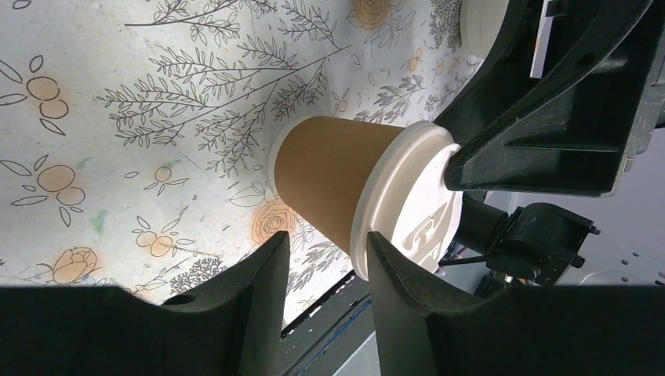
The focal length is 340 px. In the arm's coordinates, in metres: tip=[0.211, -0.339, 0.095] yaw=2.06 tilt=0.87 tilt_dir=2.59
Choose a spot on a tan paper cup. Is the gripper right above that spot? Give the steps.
Tan paper cup: pixel (356, 170)
Spot straight below the gripper: (230, 177)
Offset right in the picture ~ 0.024 m
Offset up in the picture ~ 0.021 m
Picture right, in the arm's axes = (cos(yaw), sin(yaw)) = (cos(2.06), sin(2.06)) = (-0.470, 0.883)
Picture up, in the arm's axes = (-sin(yaw), cos(yaw)) = (-0.883, -0.470)
Move = offset right * picture right + offset up * picture up = 0.024 * (-0.470, 0.883) + 0.021 * (-0.883, -0.470) = (-0.030, 0.011) m
Goal = tip + move = (0.211, -0.339) + (-0.030, 0.011) = (0.181, -0.328) m
Length of the move = sqrt((-0.030)**2 + 0.011**2) = 0.032 m
Lined up (within 0.02 m)? 0.032 >= 0.02, so no
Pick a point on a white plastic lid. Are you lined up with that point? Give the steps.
White plastic lid: pixel (409, 209)
Spot straight below the gripper: (230, 177)
Offset right in the picture ~ 0.030 m
Offset up in the picture ~ 0.009 m (as if seen from straight overhead; perspective puts the point's pixel below the landing spot)
Picture right, in the arm's axes = (cos(yaw), sin(yaw)) = (cos(2.06), sin(2.06)) = (-0.470, 0.883)
Picture up, in the arm's axes = (-sin(yaw), cos(yaw)) = (-0.883, -0.470)
Move = offset right * picture right + offset up * picture up = 0.030 * (-0.470, 0.883) + 0.009 * (-0.883, -0.470) = (-0.022, 0.022) m
Goal = tip + move = (0.211, -0.339) + (-0.022, 0.022) = (0.189, -0.317) m
Length of the move = sqrt((-0.022)**2 + 0.022**2) = 0.031 m
Lined up (within 0.02 m)? 0.031 >= 0.02, so no
